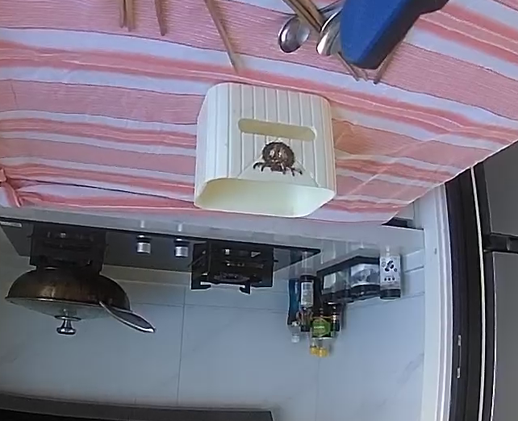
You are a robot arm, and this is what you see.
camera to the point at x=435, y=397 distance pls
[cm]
Approximately 104.1 centimeters.
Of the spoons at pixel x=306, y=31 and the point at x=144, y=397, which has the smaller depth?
The spoons at pixel x=306, y=31 is in front.
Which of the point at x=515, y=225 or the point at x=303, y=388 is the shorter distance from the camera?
The point at x=515, y=225, I think.
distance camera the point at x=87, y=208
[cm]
The depth is 91.0 centimeters.
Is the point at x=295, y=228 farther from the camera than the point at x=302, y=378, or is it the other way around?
The point at x=302, y=378 lies farther out.
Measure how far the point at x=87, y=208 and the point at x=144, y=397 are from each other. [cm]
About 76.3 centimeters.
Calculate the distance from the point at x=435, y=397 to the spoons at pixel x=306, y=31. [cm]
My estimate is 90.3 centimeters.
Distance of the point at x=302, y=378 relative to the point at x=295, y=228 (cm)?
It comes to 74.6 centimeters.
